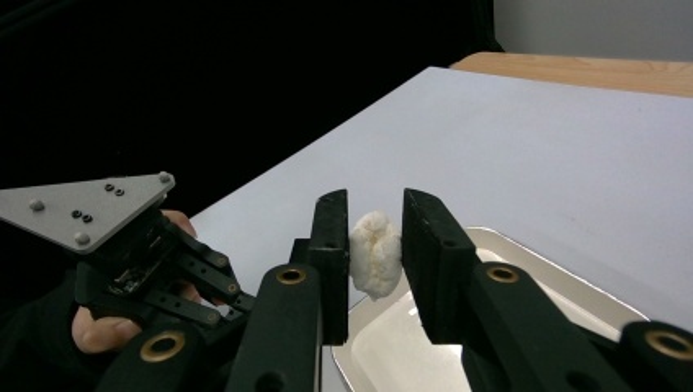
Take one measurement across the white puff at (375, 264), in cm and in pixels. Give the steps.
Physical size: about 2.5 cm
Edges: (375, 211), (375, 298)
Apparent size = 298 - 211 = 87 px
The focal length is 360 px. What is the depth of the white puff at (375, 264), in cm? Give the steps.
Depth = focal length * physical size / apparent size = 360 * 2.5 / 87 = 10.3 cm
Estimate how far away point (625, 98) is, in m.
0.35
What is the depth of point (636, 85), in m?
0.38
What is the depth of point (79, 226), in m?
0.18
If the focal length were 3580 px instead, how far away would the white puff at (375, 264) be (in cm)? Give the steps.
Depth = focal length * physical size / apparent size = 3580 * 2.5 / 87 = 102.9 cm
